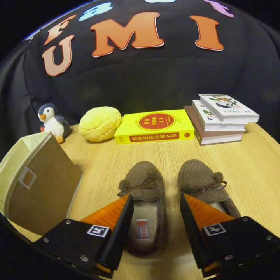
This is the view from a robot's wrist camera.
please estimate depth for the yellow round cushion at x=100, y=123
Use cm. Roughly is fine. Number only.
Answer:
40
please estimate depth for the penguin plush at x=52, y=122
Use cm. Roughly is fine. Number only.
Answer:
49
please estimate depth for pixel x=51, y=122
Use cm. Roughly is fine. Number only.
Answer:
49
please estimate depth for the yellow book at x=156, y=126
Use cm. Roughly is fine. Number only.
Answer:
42
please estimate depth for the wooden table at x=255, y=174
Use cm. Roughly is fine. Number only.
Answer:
21
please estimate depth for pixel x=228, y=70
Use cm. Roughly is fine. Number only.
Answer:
45
